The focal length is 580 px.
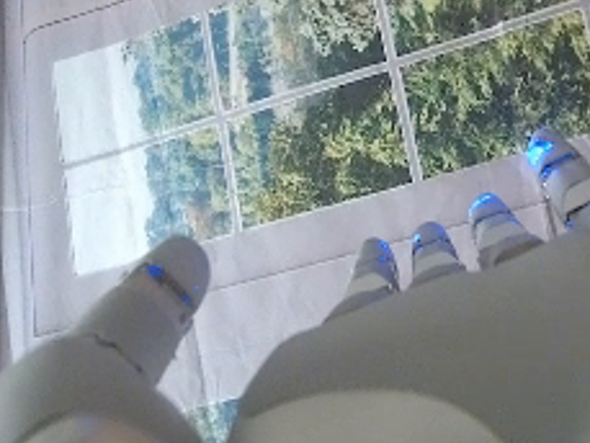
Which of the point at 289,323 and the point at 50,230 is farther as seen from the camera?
the point at 50,230

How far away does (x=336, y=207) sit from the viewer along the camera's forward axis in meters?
0.598

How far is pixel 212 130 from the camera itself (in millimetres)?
657

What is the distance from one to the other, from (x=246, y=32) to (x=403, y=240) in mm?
275

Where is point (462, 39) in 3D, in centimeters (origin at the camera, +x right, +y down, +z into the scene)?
(17.0, -16.9, 55.0)

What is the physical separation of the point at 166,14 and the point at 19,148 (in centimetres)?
22.7

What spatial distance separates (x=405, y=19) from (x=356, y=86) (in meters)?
0.082

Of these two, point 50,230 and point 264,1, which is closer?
point 264,1

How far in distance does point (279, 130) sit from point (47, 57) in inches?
12.29

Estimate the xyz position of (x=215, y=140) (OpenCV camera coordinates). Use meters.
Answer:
(-0.081, -0.084, 0.655)

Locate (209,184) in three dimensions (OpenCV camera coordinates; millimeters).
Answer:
(-85, -41, 656)

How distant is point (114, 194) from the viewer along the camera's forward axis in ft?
2.299

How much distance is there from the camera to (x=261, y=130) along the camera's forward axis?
0.634 meters

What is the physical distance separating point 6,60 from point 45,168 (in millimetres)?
140

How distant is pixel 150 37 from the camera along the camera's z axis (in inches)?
27.24

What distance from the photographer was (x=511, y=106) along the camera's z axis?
0.531 meters

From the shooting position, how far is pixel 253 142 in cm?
63.7

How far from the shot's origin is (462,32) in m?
0.550

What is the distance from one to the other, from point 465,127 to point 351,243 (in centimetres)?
15.7

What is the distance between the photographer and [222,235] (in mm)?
648
